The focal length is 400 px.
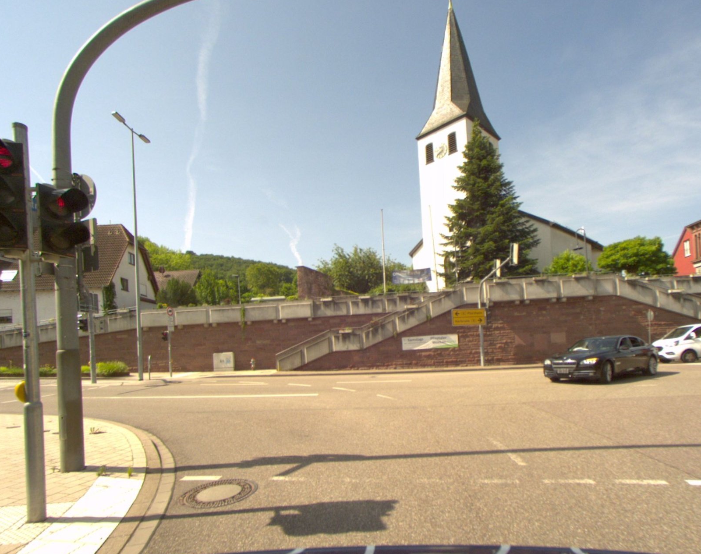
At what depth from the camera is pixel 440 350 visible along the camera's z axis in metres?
24.2

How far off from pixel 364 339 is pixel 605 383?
15.0 m

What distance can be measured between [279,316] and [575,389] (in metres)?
20.8

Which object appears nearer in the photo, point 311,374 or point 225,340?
point 311,374

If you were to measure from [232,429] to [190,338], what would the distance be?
23.2m

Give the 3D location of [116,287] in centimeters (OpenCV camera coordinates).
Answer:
(-2146, 122, 3831)

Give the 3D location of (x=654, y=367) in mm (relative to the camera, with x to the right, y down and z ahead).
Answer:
(10498, 3056, 12882)

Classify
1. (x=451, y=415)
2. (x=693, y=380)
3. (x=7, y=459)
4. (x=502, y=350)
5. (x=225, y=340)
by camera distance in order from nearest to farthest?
1. (x=7, y=459)
2. (x=451, y=415)
3. (x=693, y=380)
4. (x=502, y=350)
5. (x=225, y=340)

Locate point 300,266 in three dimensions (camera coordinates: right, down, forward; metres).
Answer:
(-4.16, -0.71, 34.59)

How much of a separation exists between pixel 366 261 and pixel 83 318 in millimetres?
27265

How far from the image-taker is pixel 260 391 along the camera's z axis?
14.9m

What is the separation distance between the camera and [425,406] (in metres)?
9.91

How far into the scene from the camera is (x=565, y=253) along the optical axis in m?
37.8

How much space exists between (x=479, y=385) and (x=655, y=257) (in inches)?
939

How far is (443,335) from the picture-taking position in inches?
968

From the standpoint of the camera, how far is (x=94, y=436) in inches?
294

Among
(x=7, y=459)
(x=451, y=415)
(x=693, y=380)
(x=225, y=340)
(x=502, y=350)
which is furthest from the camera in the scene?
(x=225, y=340)

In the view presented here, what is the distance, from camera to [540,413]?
816cm

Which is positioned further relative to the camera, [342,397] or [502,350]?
[502,350]

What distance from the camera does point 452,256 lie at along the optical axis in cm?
3336

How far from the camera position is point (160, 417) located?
981 cm

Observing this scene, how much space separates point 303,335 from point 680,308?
23.9 metres
